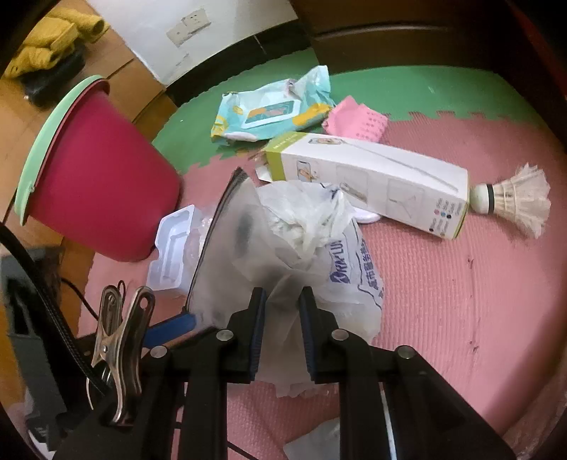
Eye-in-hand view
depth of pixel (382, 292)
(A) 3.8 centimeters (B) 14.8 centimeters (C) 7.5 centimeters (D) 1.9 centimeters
(B) 14.8 centimeters
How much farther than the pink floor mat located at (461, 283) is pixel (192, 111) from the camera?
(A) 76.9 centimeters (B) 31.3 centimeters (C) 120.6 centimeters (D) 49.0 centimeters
(D) 49.0 centimeters
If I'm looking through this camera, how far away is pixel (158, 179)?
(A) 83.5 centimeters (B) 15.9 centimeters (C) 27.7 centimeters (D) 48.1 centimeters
(C) 27.7 centimeters
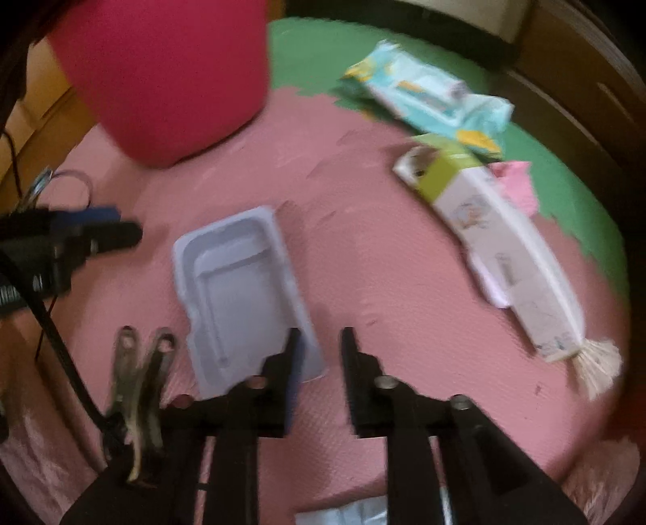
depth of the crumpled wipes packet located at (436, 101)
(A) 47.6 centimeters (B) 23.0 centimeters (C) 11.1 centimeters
(B) 23.0 centimeters
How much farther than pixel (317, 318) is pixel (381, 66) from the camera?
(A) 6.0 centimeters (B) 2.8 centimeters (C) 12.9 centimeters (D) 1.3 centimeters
(A) 6.0 centimeters
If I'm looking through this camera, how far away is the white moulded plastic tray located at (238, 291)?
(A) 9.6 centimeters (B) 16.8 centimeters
(B) 16.8 centimeters
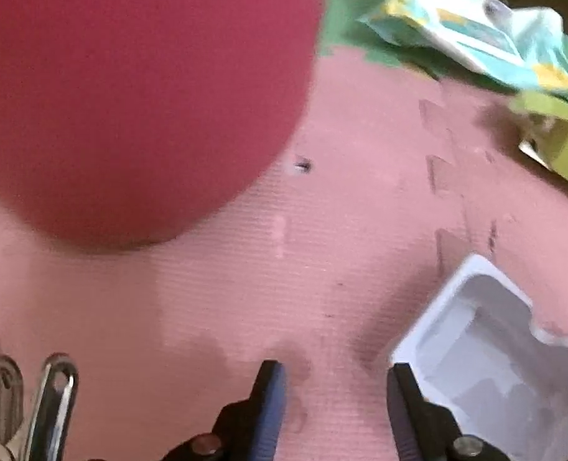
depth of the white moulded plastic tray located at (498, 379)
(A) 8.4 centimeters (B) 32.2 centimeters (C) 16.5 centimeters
(C) 16.5 centimeters
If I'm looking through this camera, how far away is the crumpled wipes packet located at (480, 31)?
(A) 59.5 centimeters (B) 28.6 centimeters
(B) 28.6 centimeters
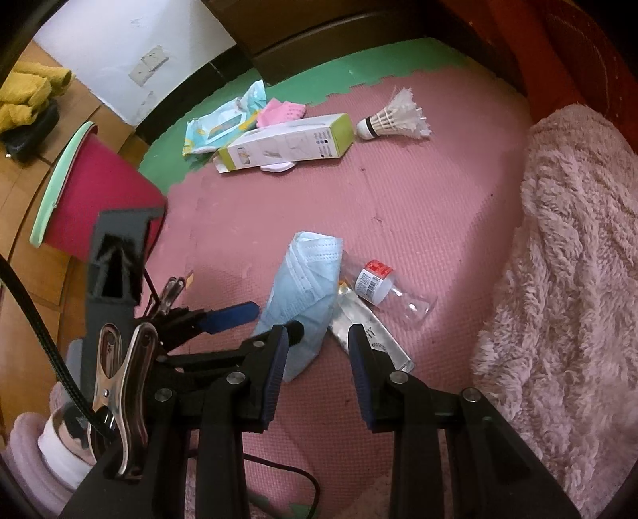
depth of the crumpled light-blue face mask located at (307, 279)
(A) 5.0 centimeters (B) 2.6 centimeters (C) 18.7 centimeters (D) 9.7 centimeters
(C) 18.7 centimeters
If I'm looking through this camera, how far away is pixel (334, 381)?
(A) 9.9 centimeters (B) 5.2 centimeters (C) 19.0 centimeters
(C) 19.0 centimeters
